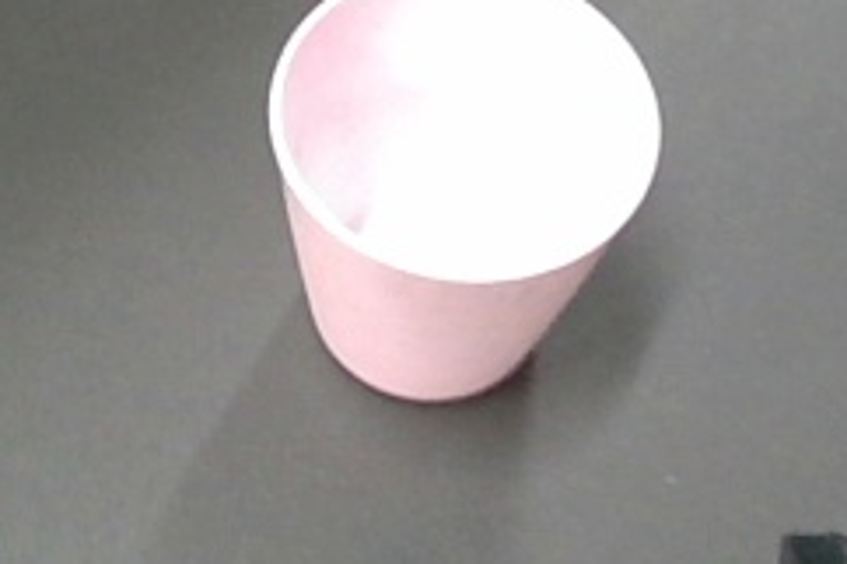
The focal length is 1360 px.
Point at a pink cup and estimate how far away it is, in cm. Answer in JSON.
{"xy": [460, 110], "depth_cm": 31.0}
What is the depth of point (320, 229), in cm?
24.9
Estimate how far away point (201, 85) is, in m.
0.359
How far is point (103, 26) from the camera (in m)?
0.366
